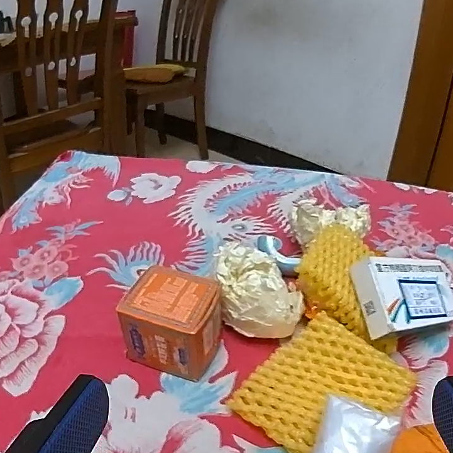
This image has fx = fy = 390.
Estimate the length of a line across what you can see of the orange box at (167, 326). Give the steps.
Actual size ≈ 6.0 cm
Opposite edges: (156, 368), (182, 272)
Size in the image = √((182 − 156)² + (368 − 272)²) = 99 px
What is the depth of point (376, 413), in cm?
16.0
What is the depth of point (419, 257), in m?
0.357
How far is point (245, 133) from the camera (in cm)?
182.1
